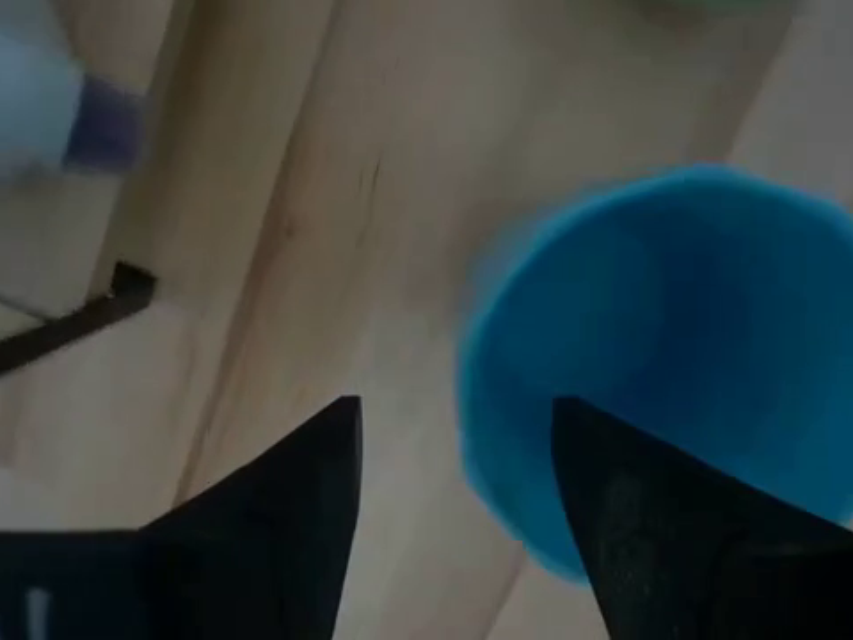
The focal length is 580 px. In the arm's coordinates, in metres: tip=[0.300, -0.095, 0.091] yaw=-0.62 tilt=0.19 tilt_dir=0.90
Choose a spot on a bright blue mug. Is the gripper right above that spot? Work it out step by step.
Bright blue mug: pixel (693, 356)
Where the gripper would land: (461, 411)
Offset right in the picture ≈ 0.074 m
Offset up in the picture ≈ 0.000 m
Picture right, in the arm's axes = (cos(yaw), sin(yaw)) = (cos(-0.62), sin(-0.62)) = (0.814, -0.581)
Picture up, in the arm's axes = (-sin(yaw), cos(yaw)) = (0.581, 0.814)
Move = offset right × picture right + offset up × picture up = 0.074 × (0.814, -0.581) + 0.000 × (0.581, 0.814) = (0.060, -0.043) m
New position = tip + move = (0.300, -0.095) + (0.060, -0.043) = (0.360, -0.138) m
Length of the move = √(0.060² + (-0.043)²) = 0.074 m
Lined up (within 0.02 m)? 0.074 ≥ 0.02, so no
